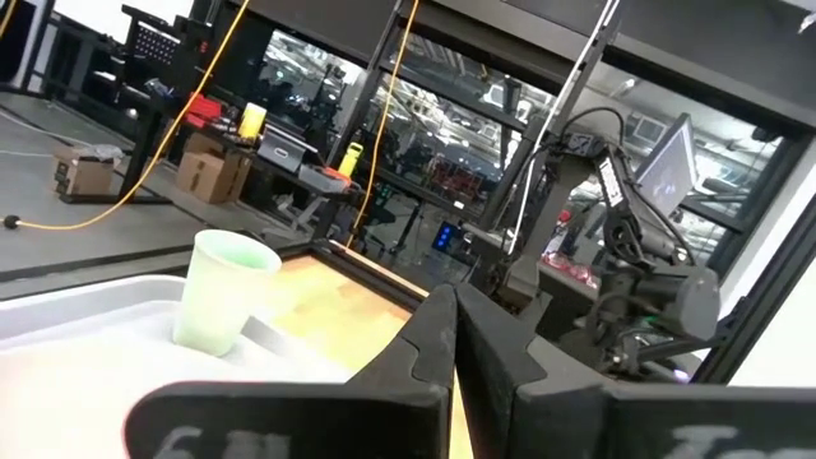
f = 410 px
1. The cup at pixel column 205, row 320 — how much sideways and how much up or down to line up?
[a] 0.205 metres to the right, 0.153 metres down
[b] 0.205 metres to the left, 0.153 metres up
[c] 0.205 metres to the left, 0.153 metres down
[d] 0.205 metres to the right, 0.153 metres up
[c] 0.205 metres to the left, 0.153 metres down
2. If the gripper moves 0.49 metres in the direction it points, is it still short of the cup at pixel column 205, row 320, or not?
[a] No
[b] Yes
[a] No
